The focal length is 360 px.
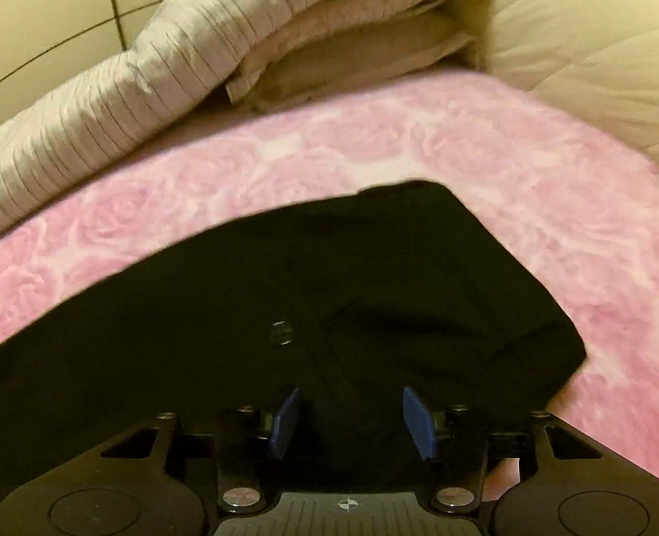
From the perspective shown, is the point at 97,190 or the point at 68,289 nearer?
the point at 68,289

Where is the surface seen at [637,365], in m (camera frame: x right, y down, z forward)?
(0.206, 0.058, 0.167)

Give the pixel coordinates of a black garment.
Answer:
(349, 270)

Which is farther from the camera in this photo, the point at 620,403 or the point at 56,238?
the point at 56,238

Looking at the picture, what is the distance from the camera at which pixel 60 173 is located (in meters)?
0.37

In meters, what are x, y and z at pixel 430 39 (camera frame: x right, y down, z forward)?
(0.155, -0.367, 0.470)

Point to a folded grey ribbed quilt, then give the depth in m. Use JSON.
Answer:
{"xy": [106, 100], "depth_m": 0.347}

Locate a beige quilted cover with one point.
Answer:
(616, 65)

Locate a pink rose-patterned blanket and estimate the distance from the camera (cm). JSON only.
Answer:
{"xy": [592, 260], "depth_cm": 23.2}

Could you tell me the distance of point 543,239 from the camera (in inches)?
9.99

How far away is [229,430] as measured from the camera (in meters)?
0.08

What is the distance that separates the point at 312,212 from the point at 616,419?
23.8 cm

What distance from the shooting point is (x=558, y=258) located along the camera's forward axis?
23.7 centimetres

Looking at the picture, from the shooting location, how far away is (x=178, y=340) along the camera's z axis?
17.0 centimetres

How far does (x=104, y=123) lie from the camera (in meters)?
0.36

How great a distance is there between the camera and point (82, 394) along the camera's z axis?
0.15m

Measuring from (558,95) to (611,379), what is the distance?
1.420 feet

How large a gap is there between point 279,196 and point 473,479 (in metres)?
0.29

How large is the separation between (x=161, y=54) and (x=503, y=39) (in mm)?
496

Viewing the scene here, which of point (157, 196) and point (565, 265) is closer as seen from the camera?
point (565, 265)

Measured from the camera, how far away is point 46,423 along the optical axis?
5.30 inches

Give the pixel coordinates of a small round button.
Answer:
[281,332]
